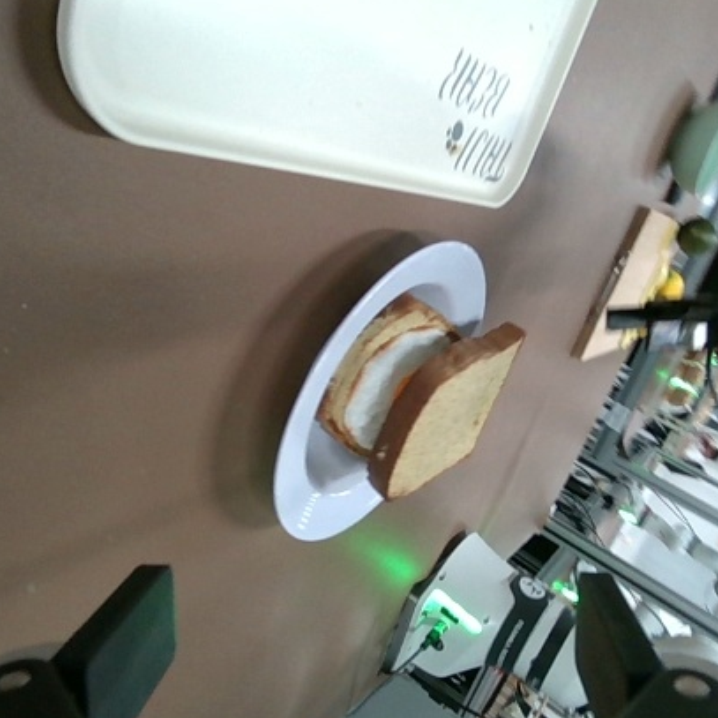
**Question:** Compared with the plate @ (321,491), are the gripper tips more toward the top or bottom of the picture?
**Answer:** bottom

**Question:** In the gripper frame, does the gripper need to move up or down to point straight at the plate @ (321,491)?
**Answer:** down

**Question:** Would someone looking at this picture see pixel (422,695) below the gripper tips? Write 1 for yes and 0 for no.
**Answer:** 1

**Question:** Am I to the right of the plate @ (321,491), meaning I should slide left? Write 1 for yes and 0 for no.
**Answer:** 1

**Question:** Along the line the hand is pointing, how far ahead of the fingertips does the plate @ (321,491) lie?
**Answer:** 277 millimetres

